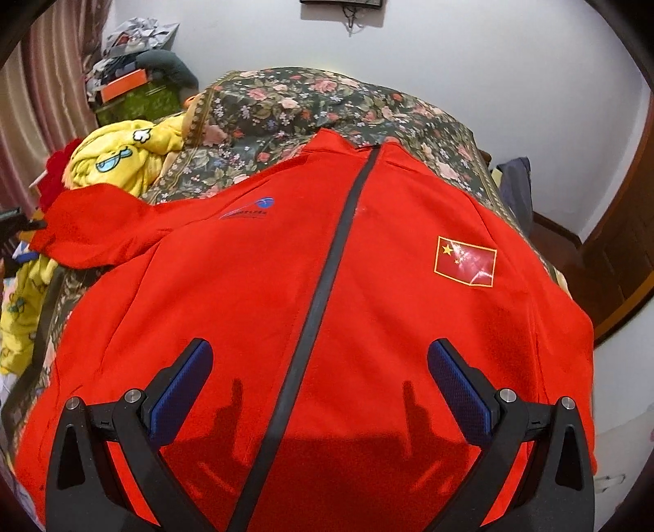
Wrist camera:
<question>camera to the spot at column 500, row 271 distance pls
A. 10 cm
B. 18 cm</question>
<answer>B</answer>
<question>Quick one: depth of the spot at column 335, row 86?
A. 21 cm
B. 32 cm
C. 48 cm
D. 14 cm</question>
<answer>C</answer>
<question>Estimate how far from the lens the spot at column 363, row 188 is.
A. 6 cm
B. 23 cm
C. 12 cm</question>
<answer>B</answer>
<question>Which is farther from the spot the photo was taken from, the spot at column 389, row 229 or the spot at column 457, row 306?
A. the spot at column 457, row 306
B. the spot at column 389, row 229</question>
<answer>B</answer>
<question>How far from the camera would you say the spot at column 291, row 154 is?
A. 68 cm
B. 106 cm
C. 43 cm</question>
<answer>C</answer>
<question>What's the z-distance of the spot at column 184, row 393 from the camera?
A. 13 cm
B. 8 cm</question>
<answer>B</answer>
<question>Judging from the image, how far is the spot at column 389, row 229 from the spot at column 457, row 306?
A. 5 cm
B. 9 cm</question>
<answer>B</answer>
